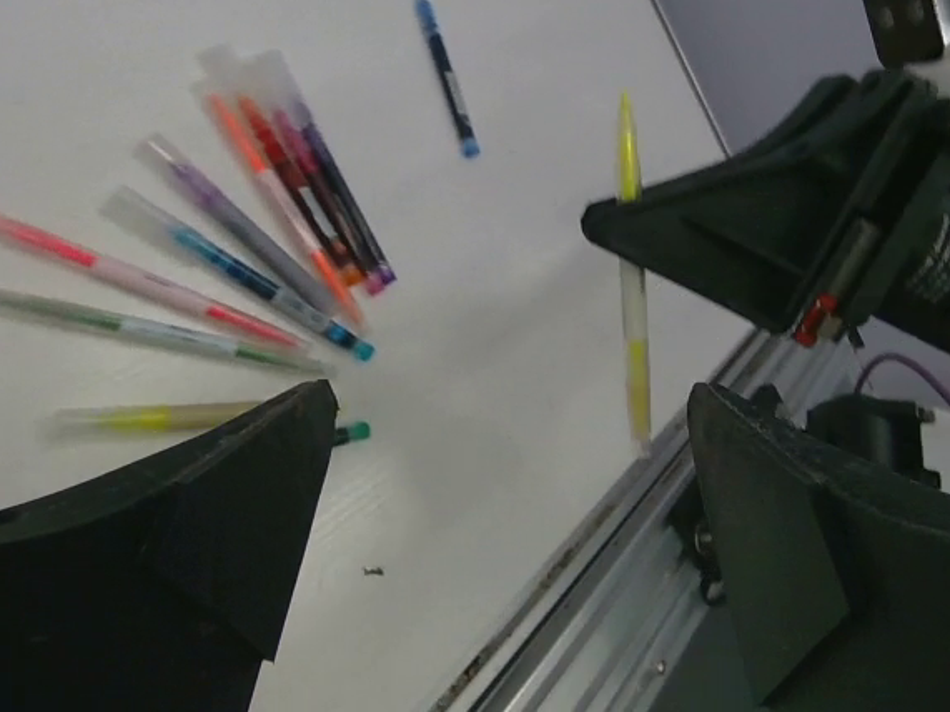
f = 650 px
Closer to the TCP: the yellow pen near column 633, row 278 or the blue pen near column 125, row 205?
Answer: yellow pen
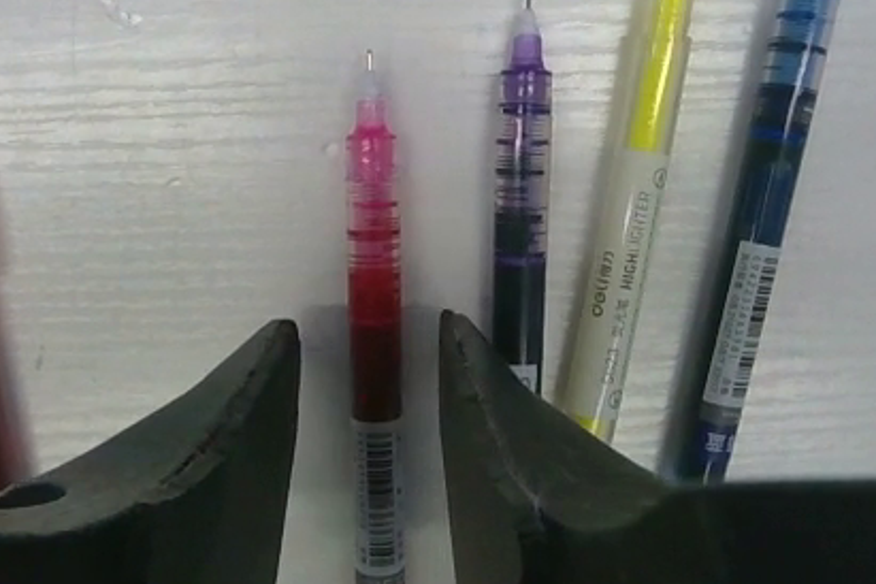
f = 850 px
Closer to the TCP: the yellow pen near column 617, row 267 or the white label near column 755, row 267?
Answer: yellow pen
